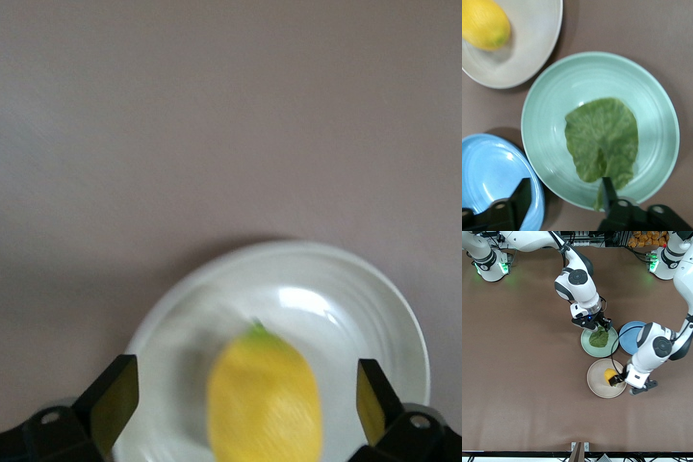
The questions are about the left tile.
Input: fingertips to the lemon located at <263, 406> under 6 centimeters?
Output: Yes
